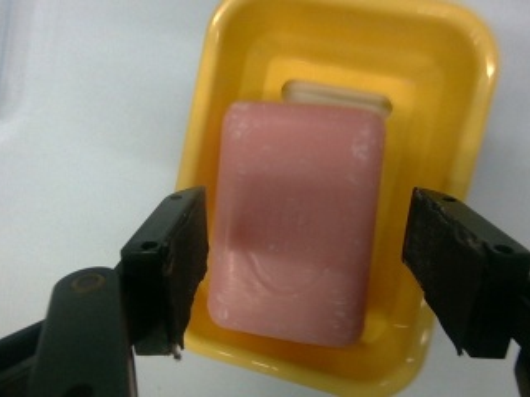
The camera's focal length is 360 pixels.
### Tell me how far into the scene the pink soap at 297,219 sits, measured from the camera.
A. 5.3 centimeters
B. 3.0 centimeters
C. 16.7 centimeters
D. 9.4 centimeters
D

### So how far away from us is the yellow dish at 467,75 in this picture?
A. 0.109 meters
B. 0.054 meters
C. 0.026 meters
A

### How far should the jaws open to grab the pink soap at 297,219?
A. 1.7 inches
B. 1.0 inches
A

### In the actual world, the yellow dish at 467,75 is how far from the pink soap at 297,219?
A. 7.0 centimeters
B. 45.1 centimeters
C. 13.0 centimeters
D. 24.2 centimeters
A

